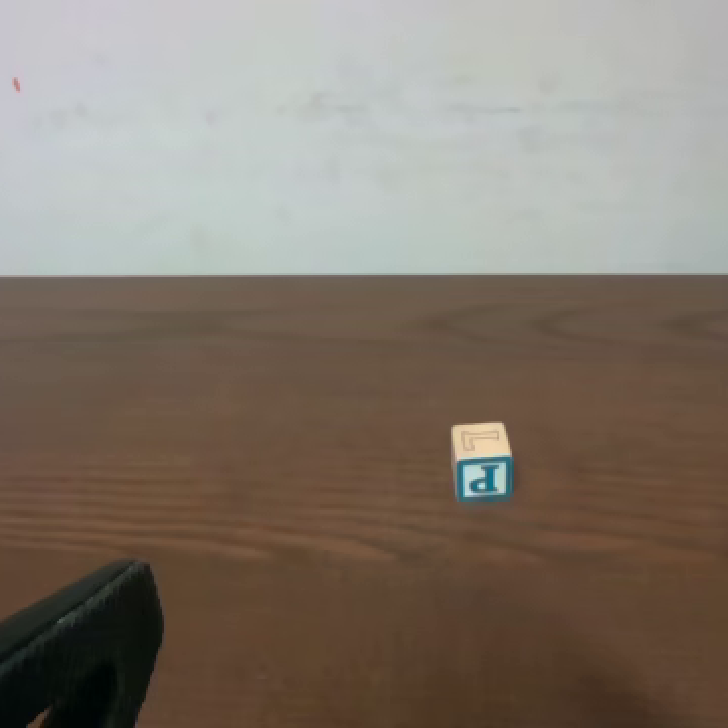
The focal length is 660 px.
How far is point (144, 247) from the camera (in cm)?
64.5
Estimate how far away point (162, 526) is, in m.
0.34
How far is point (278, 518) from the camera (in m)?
0.35
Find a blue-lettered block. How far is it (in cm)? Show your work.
Location: (482, 451)
Edge pixels: (480, 423), (485, 497)
Apparent size = sqrt((485 - 480)**2 + (497 - 423)**2) = 74 px
True size ~ 4.0 cm
Distance = focal length * true size / apparent size = 660 * 4.0 / 74 = 35.7 cm
